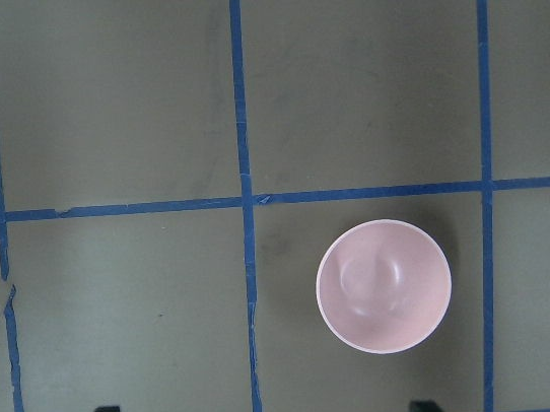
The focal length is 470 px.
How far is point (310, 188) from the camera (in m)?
0.46
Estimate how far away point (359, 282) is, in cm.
46.5
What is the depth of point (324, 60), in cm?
44.8
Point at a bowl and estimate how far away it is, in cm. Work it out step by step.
Pixel: (384, 273)
Opposite edges: (384, 219), (384, 353)
Size in the image = 353 - 219 = 134 px
True size ~ 12.0 cm
Depth = focal length * true size / size in the image = 470 * 12.0 / 134 = 42.1 cm
